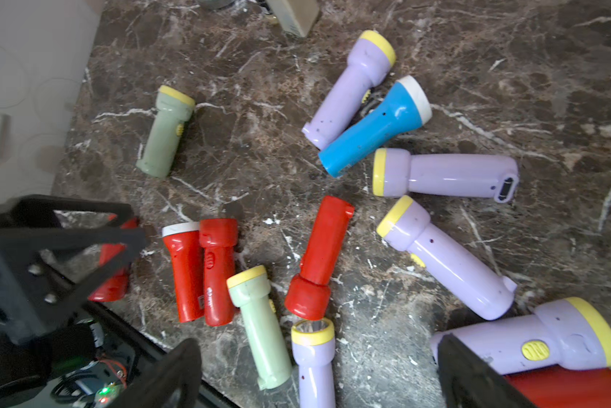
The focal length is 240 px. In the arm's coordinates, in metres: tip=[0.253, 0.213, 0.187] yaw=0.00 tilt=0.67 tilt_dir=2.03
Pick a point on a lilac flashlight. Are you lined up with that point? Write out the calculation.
Lilac flashlight: pixel (408, 231)
Spot straight below the gripper: (375, 283)
Offset right in the picture ≈ 0.035 m
Offset up in the picture ≈ 0.051 m
Picture right, in the arm's axes = (cos(yaw), sin(yaw)) = (cos(0.00), sin(0.00)) = (1.000, 0.000)
Picture up, in the arm's axes = (-sin(yaw), cos(yaw)) = (0.000, 1.000)
Move = offset right × picture right + offset up × picture up = 0.035 × (1.000, 0.000) + 0.051 × (0.000, 1.000) = (0.035, 0.051) m
New position = tip + move = (0.253, 0.213) + (0.035, 0.051) = (0.288, 0.264) m
Distance to move = √(0.035² + 0.051²) = 0.062 m
Lined up (within 0.02 m)? 0.062 ≥ 0.02, so no
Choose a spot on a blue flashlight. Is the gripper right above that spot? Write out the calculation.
Blue flashlight: pixel (403, 113)
Spot straight below the gripper: (375, 283)
Offset right in the picture ≈ 0.035 m
Offset up in the picture ≈ 0.155 m
Picture right, in the arm's axes = (cos(yaw), sin(yaw)) = (cos(0.00), sin(0.00)) = (1.000, 0.000)
Picture up, in the arm's axes = (-sin(yaw), cos(yaw)) = (0.000, 1.000)
Move = offset right × picture right + offset up × picture up = 0.035 × (1.000, 0.000) + 0.155 × (0.000, 1.000) = (0.035, 0.155) m
New position = tip + move = (0.253, 0.213) + (0.035, 0.155) = (0.288, 0.368) m
Distance to move = √(0.035² + 0.155²) = 0.159 m
Lined up (within 0.02 m)? 0.159 ≥ 0.02, so no
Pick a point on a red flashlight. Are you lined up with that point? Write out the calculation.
Red flashlight: pixel (306, 302)
Spot straight below the gripper: (375, 283)
Offset right in the picture ≈ -0.063 m
Offset up in the picture ≈ -0.015 m
Picture right, in the arm's axes = (cos(yaw), sin(yaw)) = (cos(0.00), sin(0.00)) = (1.000, 0.000)
Picture up, in the arm's axes = (-sin(yaw), cos(yaw)) = (0.000, 1.000)
Move = offset right × picture right + offset up × picture up = -0.063 × (1.000, 0.000) + (-0.015) × (0.000, 1.000) = (-0.063, -0.015) m
New position = tip + move = (0.253, 0.213) + (-0.063, -0.015) = (0.190, 0.198) m
Distance to move = √((-0.063)² + (-0.015)²) = 0.065 m
Lined up (within 0.02 m)? 0.065 ≥ 0.02, so no
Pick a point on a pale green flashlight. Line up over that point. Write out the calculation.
Pale green flashlight: pixel (175, 105)
Spot straight below the gripper: (375, 283)
Offset right in the picture ≈ -0.267 m
Offset up in the picture ≈ 0.219 m
Picture right, in the arm's axes = (cos(yaw), sin(yaw)) = (cos(0.00), sin(0.00)) = (1.000, 0.000)
Picture up, in the arm's axes = (-sin(yaw), cos(yaw)) = (0.000, 1.000)
Move = offset right × picture right + offset up × picture up = -0.267 × (1.000, 0.000) + 0.219 × (0.000, 1.000) = (-0.267, 0.219) m
New position = tip + move = (0.253, 0.213) + (-0.267, 0.219) = (-0.014, 0.432) m
Distance to move = √((-0.267)² + 0.219²) = 0.345 m
Lined up already (within 0.02 m)? 0.345 ≥ 0.02, so no
